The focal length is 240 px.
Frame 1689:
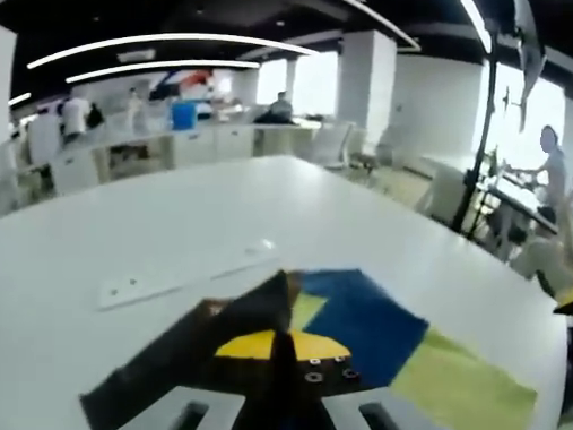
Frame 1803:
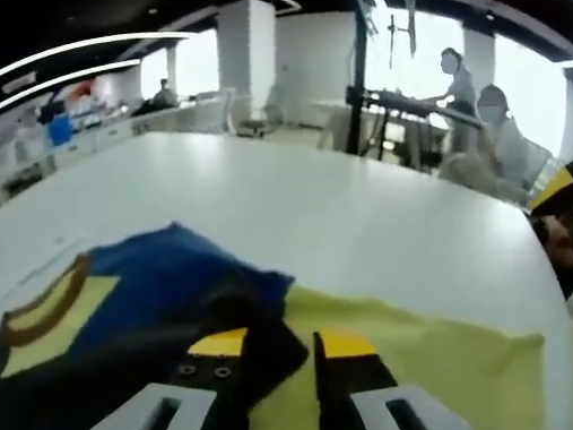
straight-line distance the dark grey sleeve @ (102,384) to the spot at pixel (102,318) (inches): 2.1
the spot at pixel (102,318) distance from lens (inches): 4.8
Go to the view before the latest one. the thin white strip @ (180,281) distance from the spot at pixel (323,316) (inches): 8.0
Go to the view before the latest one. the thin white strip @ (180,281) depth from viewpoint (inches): 12.1
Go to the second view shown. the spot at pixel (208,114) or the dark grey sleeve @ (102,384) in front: dark grey sleeve @ (102,384)
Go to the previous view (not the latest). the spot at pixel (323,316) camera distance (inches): 10.7
